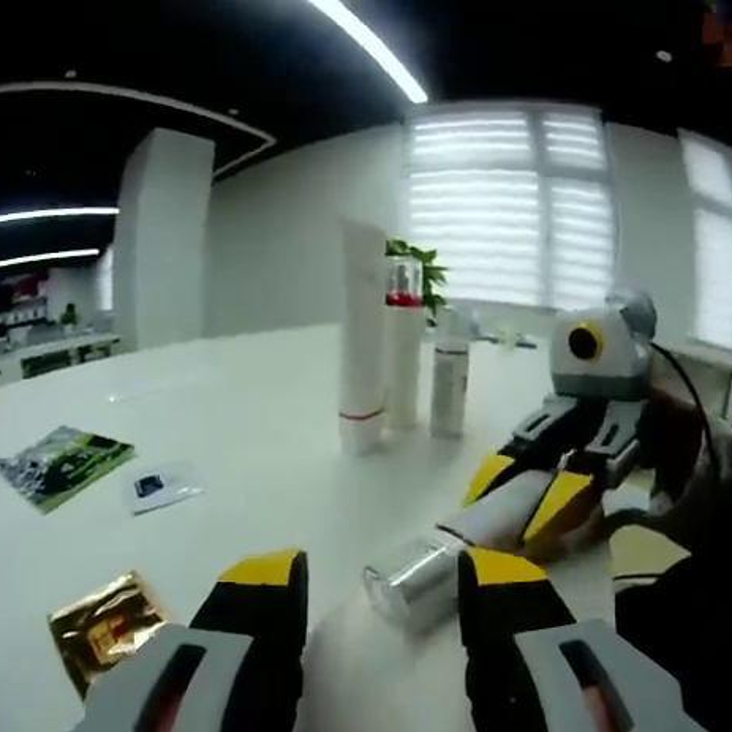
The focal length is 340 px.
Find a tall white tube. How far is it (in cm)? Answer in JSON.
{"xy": [359, 403], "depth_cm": 26.8}
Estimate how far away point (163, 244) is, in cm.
213.7
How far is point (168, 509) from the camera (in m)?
0.184
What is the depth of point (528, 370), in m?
0.683
